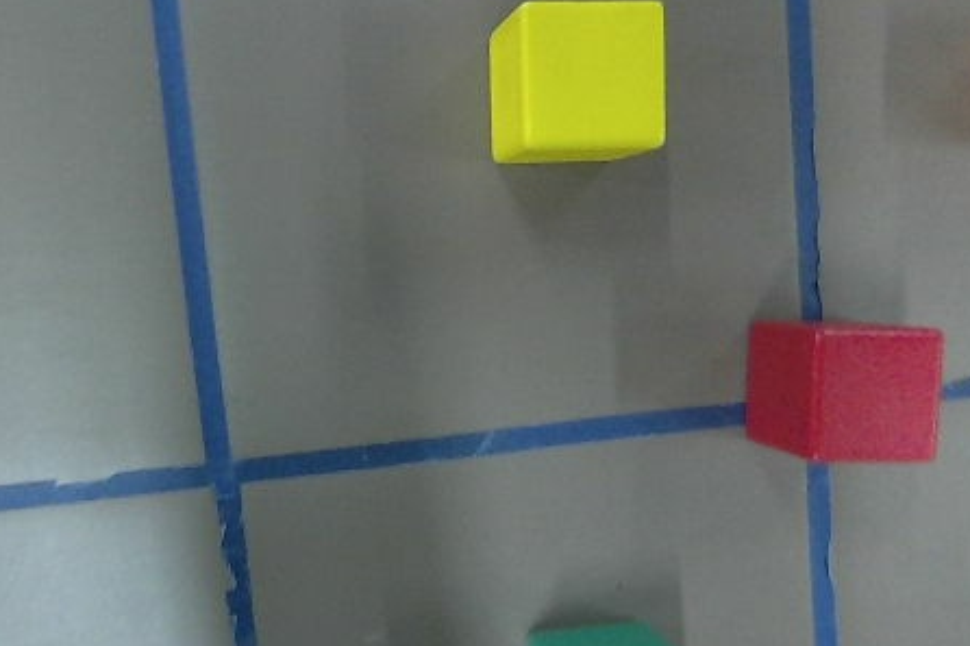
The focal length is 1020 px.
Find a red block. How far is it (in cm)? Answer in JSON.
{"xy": [838, 390], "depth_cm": 36.0}
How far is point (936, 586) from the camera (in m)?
0.43
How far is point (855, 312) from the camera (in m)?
0.41
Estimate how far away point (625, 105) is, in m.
0.34
